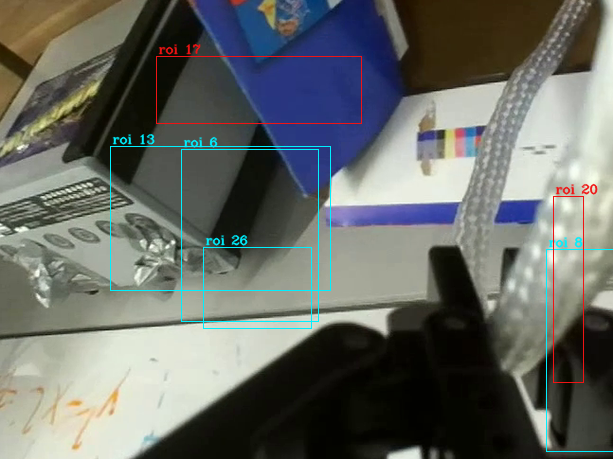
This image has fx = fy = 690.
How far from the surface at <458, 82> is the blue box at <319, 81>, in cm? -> 8.8cm
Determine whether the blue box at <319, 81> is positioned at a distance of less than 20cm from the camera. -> nope
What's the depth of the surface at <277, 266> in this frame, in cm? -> 54.9cm
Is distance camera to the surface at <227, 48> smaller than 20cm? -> nope
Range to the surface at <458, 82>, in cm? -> 36.2cm
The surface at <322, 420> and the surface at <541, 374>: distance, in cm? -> 5.4cm
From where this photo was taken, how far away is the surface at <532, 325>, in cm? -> 13.5cm
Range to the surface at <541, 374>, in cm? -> 13.8cm
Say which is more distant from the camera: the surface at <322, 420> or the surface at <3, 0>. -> the surface at <3, 0>
